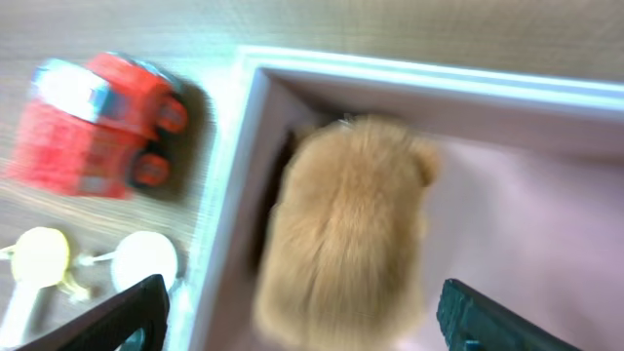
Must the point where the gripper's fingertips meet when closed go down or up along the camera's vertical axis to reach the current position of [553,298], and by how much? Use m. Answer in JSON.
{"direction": "down", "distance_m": 0.031}

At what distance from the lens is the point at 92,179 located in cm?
20.0

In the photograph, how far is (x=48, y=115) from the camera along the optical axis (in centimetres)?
19.6

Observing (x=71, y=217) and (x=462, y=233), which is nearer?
(x=462, y=233)

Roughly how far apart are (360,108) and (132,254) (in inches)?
8.36

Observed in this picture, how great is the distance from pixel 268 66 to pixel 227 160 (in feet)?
0.137

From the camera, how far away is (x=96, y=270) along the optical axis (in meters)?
0.267

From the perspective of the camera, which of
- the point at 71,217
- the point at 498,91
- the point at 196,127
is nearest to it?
the point at 498,91

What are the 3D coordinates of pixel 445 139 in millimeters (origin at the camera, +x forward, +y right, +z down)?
(186, 80, -20)

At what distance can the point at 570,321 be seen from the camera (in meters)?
0.163

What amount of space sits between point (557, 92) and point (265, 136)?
110 millimetres

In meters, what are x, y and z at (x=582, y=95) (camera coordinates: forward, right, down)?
(0.100, 0.087, -0.025)

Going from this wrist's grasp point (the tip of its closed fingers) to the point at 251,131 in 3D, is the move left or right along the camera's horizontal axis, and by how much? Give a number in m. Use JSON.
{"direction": "left", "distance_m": 0.025}

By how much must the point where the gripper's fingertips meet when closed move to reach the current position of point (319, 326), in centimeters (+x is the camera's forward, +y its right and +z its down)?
(2.4, 0.4, 2.3)

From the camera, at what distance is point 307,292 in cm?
12.2

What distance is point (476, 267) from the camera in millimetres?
179

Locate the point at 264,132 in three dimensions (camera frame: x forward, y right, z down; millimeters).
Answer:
(144, -20, -19)

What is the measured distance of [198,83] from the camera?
0.820 ft

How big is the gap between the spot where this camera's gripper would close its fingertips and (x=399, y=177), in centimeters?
5.6

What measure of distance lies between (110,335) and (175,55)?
0.244 m

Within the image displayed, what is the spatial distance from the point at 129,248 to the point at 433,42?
0.890ft

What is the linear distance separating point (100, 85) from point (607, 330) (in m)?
0.310

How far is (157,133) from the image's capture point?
23.4 centimetres

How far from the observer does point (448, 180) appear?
0.613ft

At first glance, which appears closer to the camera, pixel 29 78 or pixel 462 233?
pixel 462 233

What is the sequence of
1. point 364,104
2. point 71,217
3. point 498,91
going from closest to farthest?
point 498,91 < point 364,104 < point 71,217

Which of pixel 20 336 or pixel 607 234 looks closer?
pixel 607 234
